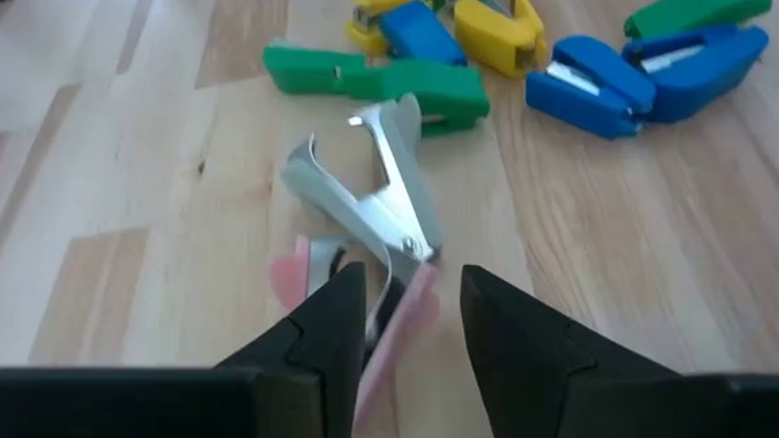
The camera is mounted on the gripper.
> Once the picture is given a quarter turn to the right, is the blue stapler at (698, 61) positioned higher or lower than the silver stapler remover?
Lower.
> Should the gripper head right in the camera's view if it wants to get sideways closer to the blue stapler?
Yes.
